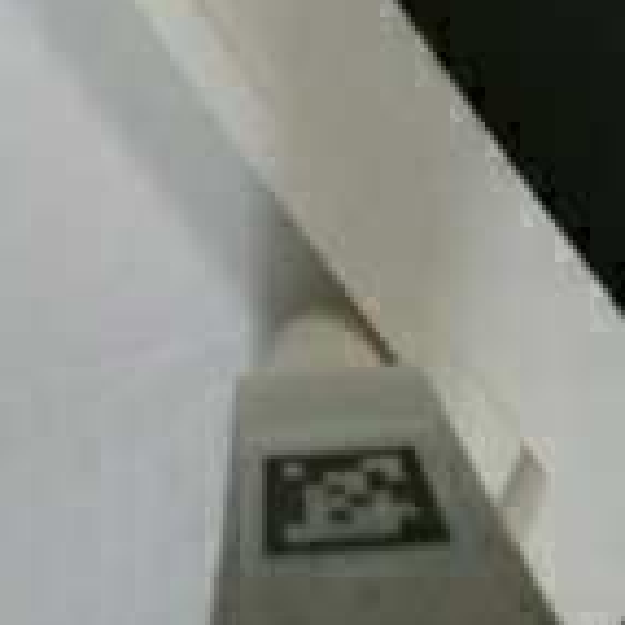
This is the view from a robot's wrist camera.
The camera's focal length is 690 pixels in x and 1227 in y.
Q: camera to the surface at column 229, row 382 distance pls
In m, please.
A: 0.147 metres
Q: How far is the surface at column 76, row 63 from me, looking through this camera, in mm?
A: 143 millimetres
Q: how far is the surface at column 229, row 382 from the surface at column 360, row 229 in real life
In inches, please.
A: 1.6 inches
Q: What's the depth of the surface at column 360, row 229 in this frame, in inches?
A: 4.7 inches
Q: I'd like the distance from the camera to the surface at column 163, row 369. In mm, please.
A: 147 millimetres
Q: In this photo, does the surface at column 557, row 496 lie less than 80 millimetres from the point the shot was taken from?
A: no
